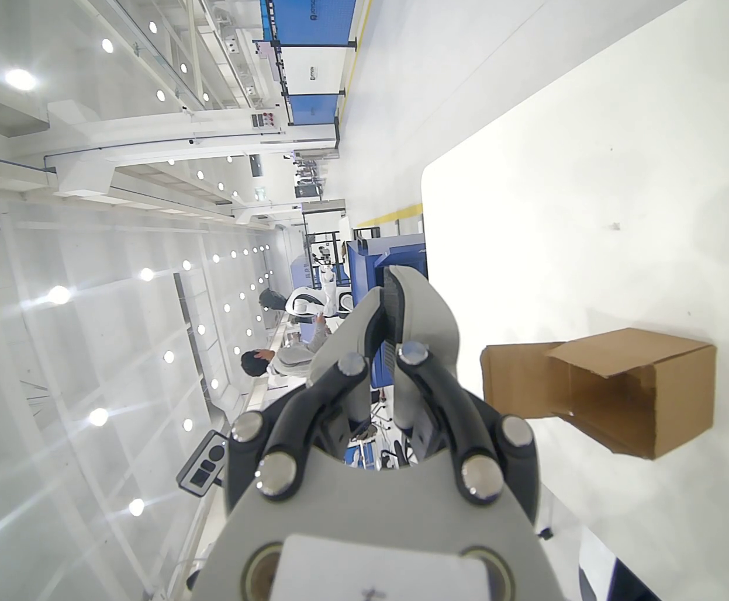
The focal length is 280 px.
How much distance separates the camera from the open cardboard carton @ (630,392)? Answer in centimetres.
27.1

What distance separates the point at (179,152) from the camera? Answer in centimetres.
419.2

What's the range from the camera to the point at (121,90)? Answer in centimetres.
390.6

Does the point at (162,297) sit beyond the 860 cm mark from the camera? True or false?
False.

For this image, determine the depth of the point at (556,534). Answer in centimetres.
132.1

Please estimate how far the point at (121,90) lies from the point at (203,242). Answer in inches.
124.6

